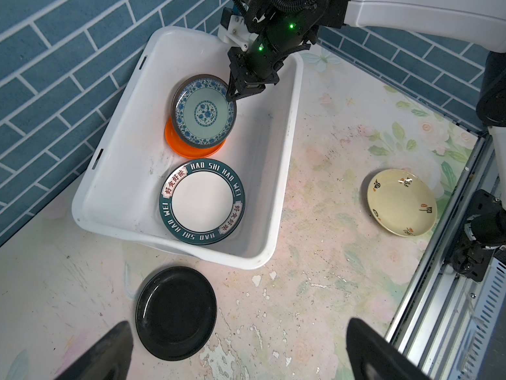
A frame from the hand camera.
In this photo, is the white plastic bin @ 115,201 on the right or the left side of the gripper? left
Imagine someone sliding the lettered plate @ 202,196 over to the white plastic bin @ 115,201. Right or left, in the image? left
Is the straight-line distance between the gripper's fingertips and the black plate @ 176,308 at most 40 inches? yes
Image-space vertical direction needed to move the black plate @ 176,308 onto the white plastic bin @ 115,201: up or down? up
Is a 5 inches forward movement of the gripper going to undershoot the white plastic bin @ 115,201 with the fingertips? yes
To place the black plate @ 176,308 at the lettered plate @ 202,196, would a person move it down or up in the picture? up
